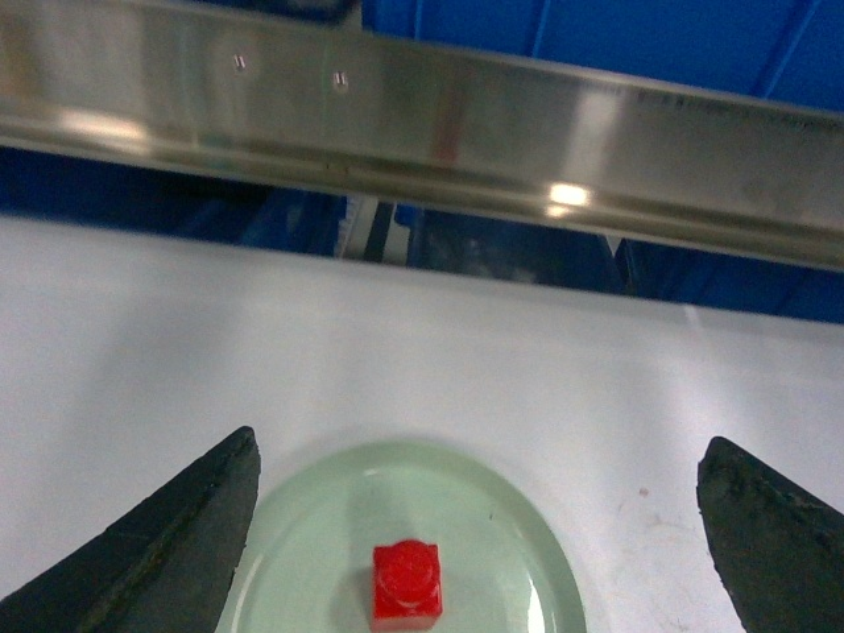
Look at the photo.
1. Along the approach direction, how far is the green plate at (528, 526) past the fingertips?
0.125 m
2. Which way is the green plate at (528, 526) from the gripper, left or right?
right
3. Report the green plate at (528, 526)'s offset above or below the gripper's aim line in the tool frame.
down: 0.174 m
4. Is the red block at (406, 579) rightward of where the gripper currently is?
nope
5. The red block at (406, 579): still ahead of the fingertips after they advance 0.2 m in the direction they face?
nope
